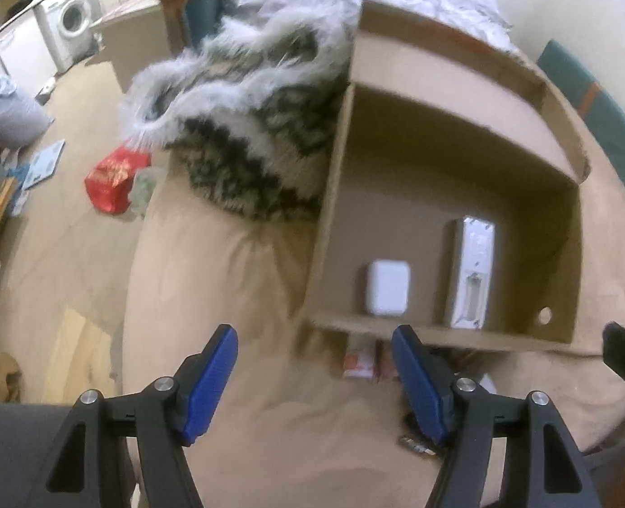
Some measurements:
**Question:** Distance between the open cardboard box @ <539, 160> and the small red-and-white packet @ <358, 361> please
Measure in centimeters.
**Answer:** Approx. 26.5 cm

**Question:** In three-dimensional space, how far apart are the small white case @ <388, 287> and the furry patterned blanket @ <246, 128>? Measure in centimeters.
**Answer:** Approx. 20.4 cm

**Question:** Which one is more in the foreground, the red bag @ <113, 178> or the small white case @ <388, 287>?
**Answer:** The small white case

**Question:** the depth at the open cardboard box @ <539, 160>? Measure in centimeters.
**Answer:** Approx. 19.7 cm

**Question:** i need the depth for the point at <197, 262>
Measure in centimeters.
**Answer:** Approx. 26.9 cm

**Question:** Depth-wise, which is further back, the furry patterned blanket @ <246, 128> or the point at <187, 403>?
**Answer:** The furry patterned blanket @ <246, 128>

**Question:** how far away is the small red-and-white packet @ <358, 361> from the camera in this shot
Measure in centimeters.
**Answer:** Approx. 22.8 cm

